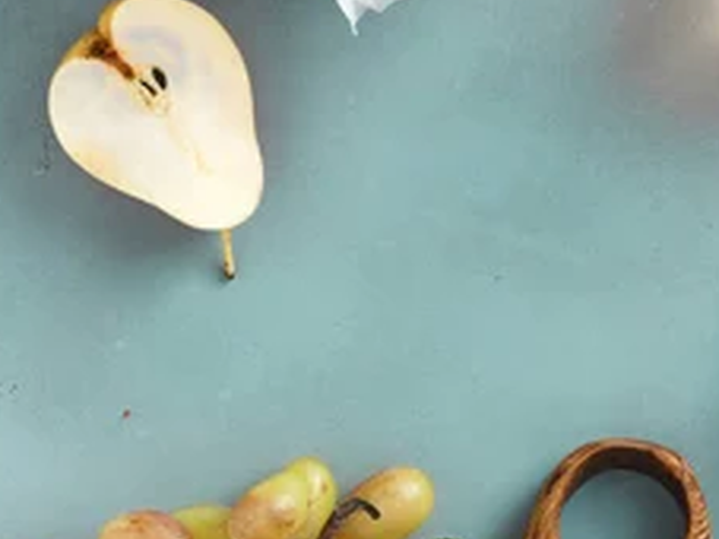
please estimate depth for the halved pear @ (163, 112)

1110 millimetres

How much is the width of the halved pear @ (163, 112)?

68 millimetres

